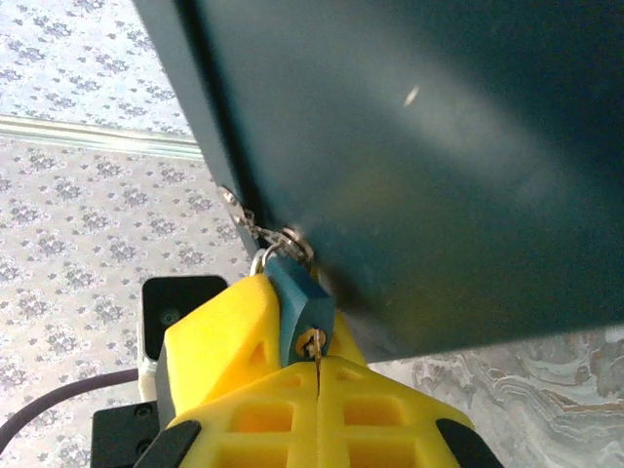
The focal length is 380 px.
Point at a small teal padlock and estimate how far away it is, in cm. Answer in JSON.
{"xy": [306, 307], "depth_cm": 8.5}
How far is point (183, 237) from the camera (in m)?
0.761
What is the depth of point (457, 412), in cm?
6.6
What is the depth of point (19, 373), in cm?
63.5
